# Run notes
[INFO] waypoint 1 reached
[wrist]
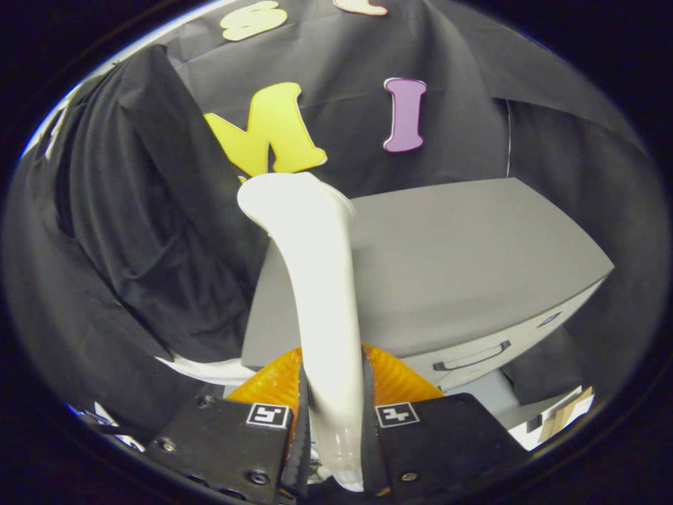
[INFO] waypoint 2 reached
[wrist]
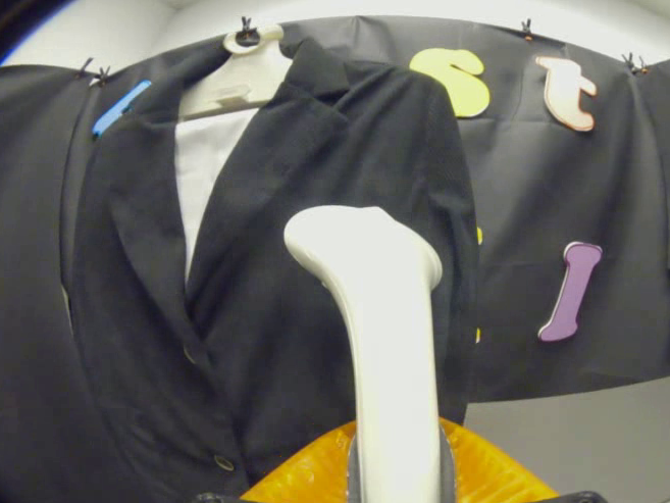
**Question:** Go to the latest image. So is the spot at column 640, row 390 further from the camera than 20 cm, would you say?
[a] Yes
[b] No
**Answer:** a

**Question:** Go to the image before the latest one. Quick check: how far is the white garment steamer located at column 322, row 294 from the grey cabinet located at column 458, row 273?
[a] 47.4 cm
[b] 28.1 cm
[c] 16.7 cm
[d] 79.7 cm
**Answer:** c

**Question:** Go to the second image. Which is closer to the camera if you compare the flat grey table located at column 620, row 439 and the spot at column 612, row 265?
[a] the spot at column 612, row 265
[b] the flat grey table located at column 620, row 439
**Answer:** b

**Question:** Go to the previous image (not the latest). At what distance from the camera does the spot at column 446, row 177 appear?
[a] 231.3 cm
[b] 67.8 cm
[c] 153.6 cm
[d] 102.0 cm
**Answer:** b

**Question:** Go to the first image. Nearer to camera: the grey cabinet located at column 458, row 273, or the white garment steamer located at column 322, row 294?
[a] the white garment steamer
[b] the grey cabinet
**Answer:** a

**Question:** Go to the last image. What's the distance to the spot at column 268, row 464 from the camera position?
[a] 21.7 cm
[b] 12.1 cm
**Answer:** a

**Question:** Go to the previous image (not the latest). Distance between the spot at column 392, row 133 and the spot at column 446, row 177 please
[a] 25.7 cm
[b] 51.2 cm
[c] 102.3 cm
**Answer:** a

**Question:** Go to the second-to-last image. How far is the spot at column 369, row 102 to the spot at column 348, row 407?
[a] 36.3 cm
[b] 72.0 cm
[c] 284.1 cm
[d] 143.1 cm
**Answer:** b

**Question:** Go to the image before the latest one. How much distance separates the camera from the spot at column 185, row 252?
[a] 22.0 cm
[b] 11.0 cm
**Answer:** a

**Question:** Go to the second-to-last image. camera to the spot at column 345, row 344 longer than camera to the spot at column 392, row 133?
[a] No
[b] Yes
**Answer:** a

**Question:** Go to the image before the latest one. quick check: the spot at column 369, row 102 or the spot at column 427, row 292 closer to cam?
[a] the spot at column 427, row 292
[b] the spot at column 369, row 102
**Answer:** a

